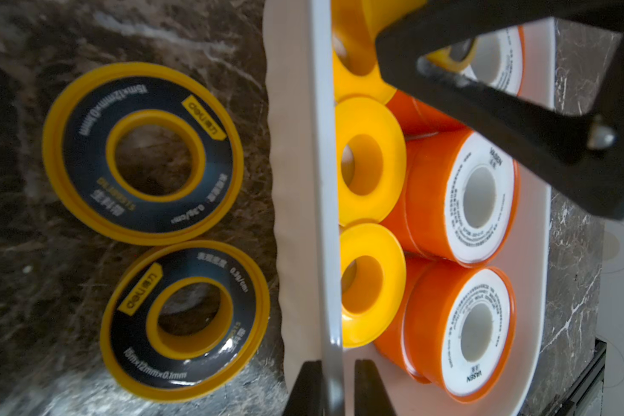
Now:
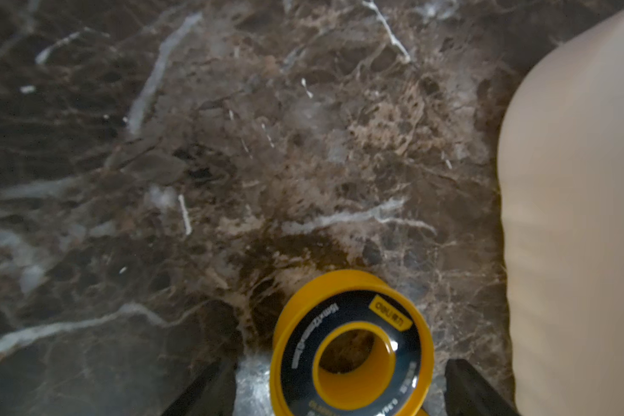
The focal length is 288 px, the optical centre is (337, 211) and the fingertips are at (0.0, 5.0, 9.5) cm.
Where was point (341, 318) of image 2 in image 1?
[149, 103]
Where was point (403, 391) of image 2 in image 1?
[211, 199]
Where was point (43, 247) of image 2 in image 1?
out of view
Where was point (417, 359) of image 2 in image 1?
[228, 172]
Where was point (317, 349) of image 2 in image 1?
[117, 124]
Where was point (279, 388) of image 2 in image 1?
[59, 152]
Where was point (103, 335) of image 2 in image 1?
out of view
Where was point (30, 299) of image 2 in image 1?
out of view
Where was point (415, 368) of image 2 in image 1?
[226, 180]
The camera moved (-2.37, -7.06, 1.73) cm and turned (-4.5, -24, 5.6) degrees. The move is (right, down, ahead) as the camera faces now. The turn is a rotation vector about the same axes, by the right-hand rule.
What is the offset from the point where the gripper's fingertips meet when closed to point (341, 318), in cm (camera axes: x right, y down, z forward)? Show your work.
Same point in image 1: (149, 103)
Lens distortion: small
With the camera's turn undone = (149, 103) rotated by (4.5, 24, -5.6) degrees = (279, 107)
Disparity in y = 107 − 318 = -211 px
Pixels from centre = 107 − 211 = -104 px
Depth = (focal length × move down − pixels from centre × move ahead) ÷ disparity = (288 × (-7.06) − (-104) × 1.73) ÷ (-211) = (-2033.28 − (-179.92)) ÷ (-211) = -1853.36 ÷ (-211) = 8.8 cm
Right of the camera ≈ 0.1 cm
Down from the camera ≈ 3.1 cm
From the fingertips = (right, down, depth) − fingertips = (0.1, 3.1, 8.8) − (0.0, 5.0, 9.5) = (0.1, -1.9, -0.7) cm
Between the fingers? no
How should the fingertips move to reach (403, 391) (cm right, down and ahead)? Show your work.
Same point in image 1: (211, 199)
Lens distortion: small
With the camera's turn undone = (211, 199) rotated by (4.5, 24, -5.6) degrees = (337, 184)
Disparity in y = 184 − 391 = -207 px
Pixels from centre = 184 − 211 = -27 px
Depth = (focal length × move down − pixels from centre × move ahead) ÷ disparity = (288 × (-7.06) − (-27) × 1.73) ÷ (-207) = (-2033.28 − (-46.71)) ÷ (-207) = -1986.57 ÷ (-207) = 9.6 cm
Right of the camera ≈ 2.2 cm
Down from the camera ≈ 5.6 cm
From the fingertips = (right, down, depth) − fingertips = (2.2, 5.6, 9.6) − (0.0, 5.0, 9.5) = (2.2, 0.6, 0.1) cm
Between the fingers? maybe
